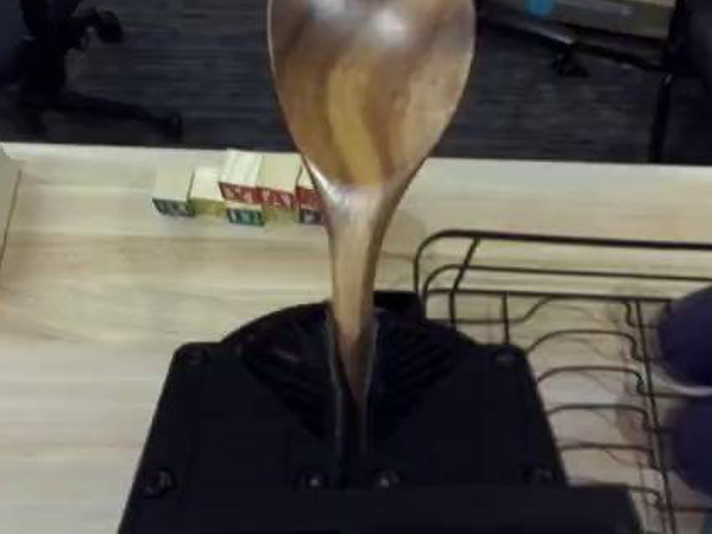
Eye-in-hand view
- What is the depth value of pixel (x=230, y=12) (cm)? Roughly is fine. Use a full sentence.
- Judging by eye, pixel (x=230, y=12) is 168 cm from the camera.
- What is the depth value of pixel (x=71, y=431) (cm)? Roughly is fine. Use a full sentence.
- Judging by eye, pixel (x=71, y=431) is 45 cm from the camera.
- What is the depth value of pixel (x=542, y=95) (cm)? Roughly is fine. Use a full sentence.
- Judging by eye, pixel (x=542, y=95) is 168 cm from the camera.
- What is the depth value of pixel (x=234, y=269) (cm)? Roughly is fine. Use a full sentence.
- Judging by eye, pixel (x=234, y=269) is 51 cm from the camera.
